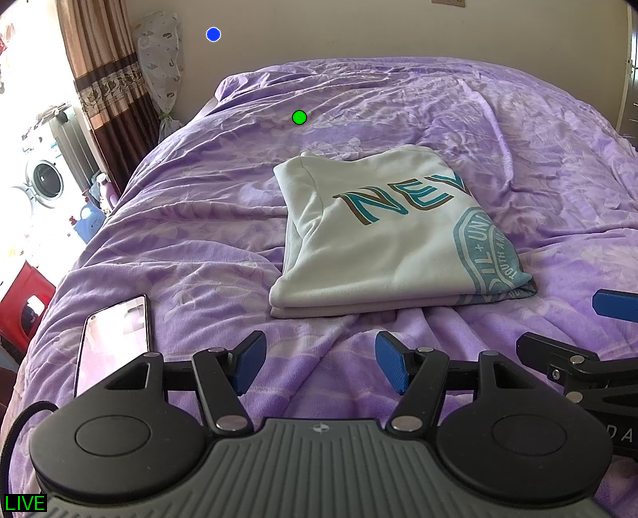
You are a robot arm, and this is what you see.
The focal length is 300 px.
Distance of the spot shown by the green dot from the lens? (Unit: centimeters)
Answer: around 59.6 centimeters
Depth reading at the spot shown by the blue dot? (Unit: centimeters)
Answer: around 142.1 centimeters
